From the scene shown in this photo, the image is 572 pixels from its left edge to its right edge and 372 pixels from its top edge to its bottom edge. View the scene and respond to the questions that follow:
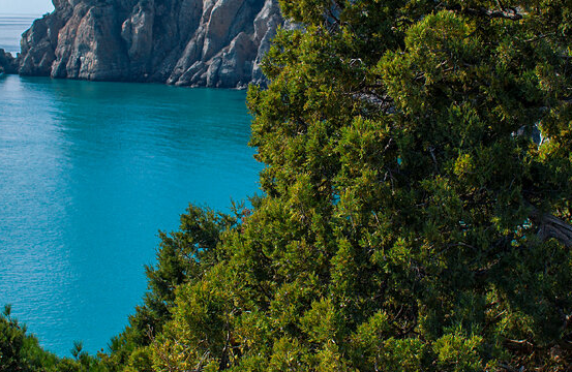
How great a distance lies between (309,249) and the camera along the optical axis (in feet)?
35.0

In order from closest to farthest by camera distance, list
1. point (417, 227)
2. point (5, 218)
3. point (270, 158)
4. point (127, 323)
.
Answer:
point (417, 227)
point (270, 158)
point (127, 323)
point (5, 218)

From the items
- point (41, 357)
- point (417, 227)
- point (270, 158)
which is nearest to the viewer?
point (417, 227)

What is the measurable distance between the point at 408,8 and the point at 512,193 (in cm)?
385

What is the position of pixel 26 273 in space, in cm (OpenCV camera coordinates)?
(-1361, 451, 4041)

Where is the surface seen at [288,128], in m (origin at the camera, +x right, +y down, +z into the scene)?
(0.03, -0.97, 12.64)

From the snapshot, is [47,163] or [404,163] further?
[47,163]

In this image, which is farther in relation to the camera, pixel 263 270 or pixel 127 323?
pixel 127 323

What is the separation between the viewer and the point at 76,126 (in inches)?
3114

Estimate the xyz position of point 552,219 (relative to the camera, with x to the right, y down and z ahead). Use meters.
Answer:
(4.08, 0.50, 11.68)

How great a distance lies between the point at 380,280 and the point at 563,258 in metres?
2.93

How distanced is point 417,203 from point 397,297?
1334 mm

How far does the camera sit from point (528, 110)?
35.9 feet

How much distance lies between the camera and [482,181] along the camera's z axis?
10.5 meters

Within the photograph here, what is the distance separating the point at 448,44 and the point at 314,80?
2.14 m

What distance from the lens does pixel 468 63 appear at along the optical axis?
1109 cm

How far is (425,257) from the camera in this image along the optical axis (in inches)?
400

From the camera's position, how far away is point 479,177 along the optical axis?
34.2 ft

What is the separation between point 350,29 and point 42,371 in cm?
959

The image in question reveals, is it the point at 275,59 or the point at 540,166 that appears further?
the point at 275,59

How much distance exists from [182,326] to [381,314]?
2.89 m

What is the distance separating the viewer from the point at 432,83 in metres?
11.0

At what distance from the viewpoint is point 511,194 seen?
10.6m
